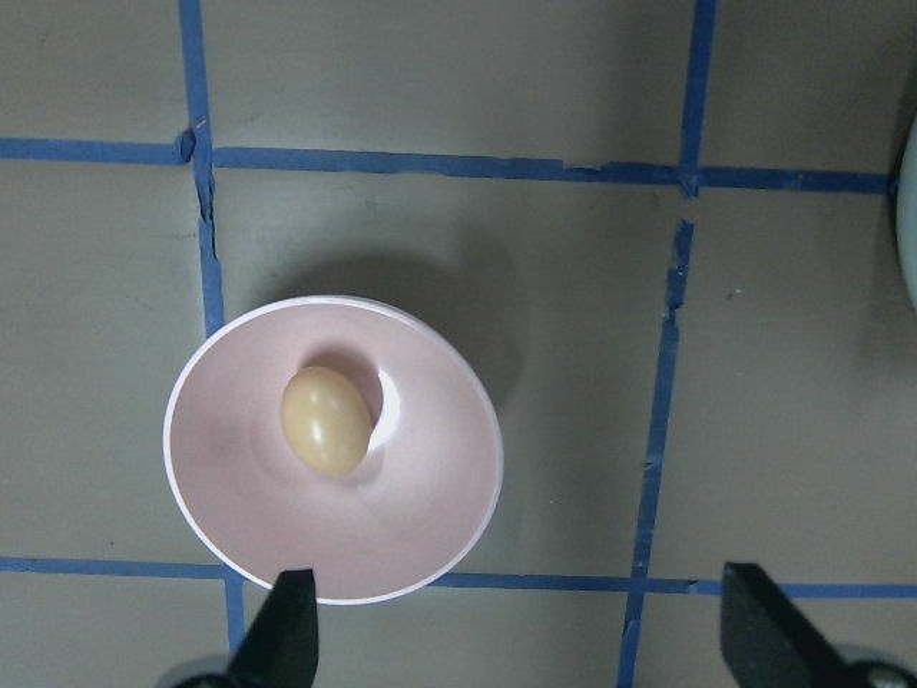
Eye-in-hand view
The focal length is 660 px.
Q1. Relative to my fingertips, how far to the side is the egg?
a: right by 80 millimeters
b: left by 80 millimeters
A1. b

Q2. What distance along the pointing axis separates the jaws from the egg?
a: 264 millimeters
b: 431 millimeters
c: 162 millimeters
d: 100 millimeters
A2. c

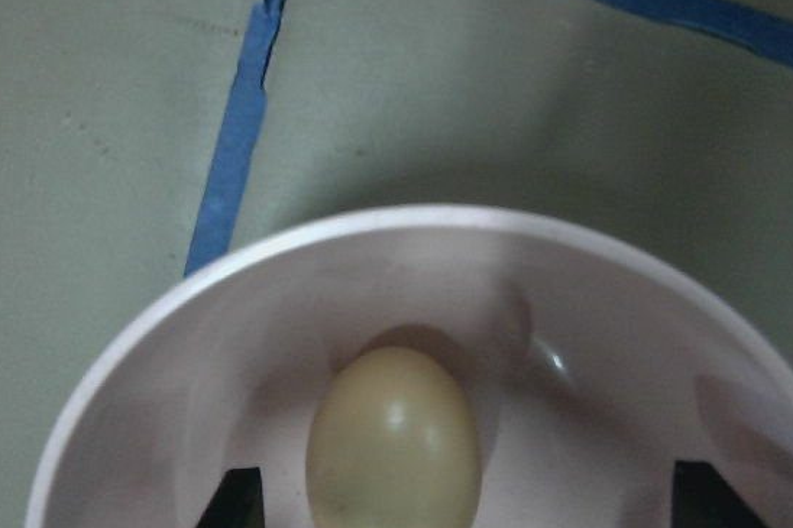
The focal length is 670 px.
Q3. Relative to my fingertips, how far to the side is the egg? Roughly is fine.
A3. left by 16 millimeters

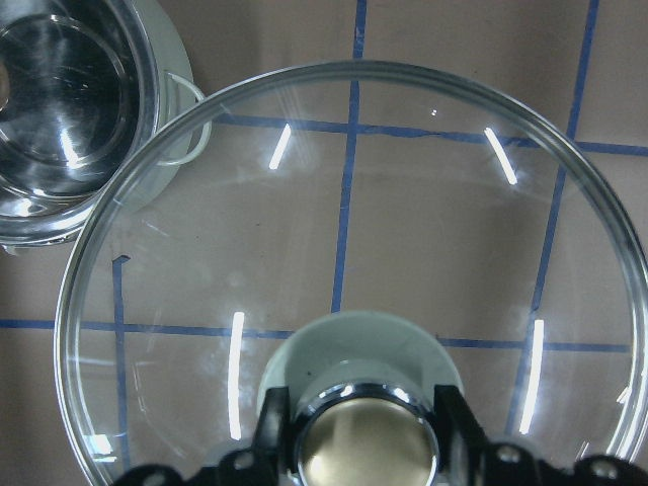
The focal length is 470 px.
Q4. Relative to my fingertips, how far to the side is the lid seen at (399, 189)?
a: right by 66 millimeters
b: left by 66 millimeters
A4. a

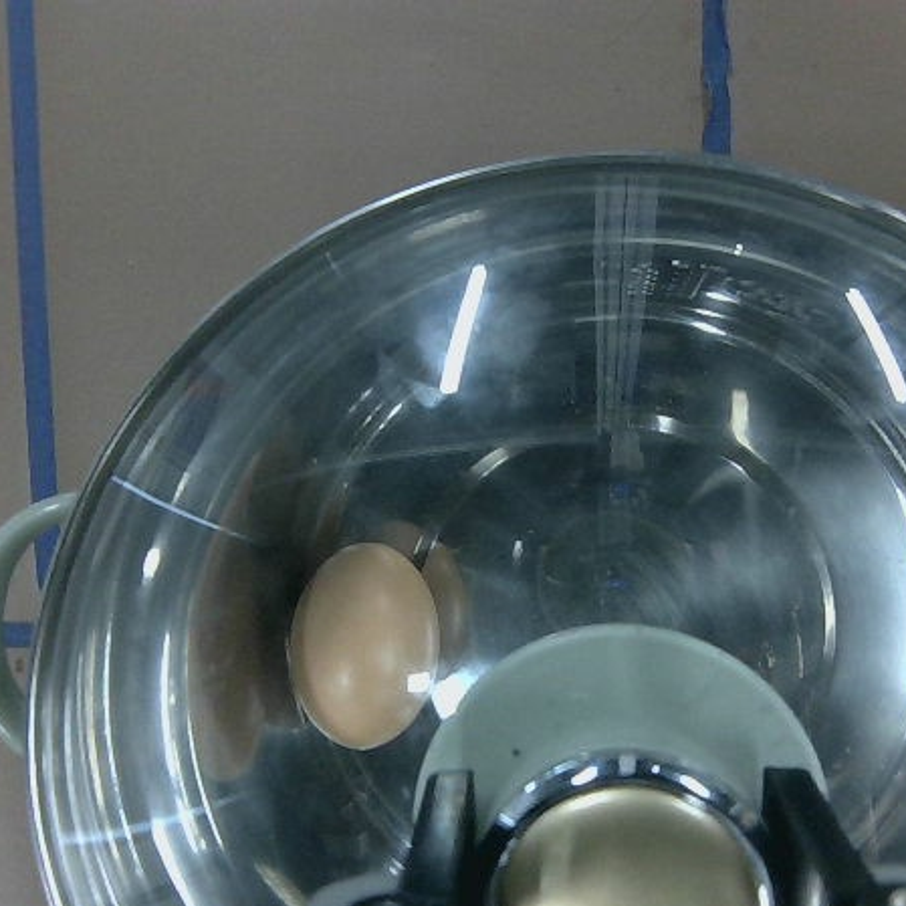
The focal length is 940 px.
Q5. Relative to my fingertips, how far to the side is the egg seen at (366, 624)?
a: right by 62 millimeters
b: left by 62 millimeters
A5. b

